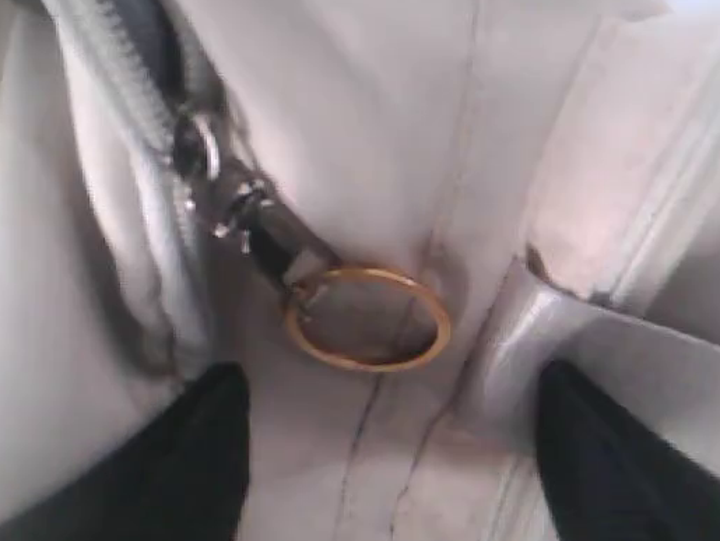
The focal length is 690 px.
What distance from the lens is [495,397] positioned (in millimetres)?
139

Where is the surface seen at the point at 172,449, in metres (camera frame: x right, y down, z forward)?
(-0.026, 0.025, 0.098)

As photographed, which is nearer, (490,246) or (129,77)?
(129,77)

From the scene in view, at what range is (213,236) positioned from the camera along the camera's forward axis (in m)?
0.109

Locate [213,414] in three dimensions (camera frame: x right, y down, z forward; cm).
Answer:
(-2.2, 2.2, 10.7)

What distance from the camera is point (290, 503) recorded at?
5.49 inches

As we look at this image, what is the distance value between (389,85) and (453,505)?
3.26 inches

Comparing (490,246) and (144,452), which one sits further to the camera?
(490,246)

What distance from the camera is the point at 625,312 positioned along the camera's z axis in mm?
130

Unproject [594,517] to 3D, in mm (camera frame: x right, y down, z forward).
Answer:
(34, 35, 101)

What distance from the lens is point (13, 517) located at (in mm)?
76

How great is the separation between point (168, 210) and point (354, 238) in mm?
36

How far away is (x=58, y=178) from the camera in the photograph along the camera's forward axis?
0.354 ft

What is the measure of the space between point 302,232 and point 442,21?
0.144 feet

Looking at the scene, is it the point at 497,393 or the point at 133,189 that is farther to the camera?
the point at 497,393

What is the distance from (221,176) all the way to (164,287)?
0.021m

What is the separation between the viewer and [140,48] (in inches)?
3.61

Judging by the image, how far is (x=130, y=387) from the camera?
0.115m

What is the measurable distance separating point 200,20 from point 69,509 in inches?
2.48

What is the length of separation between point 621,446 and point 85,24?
92mm

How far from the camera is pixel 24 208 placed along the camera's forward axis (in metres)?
0.107
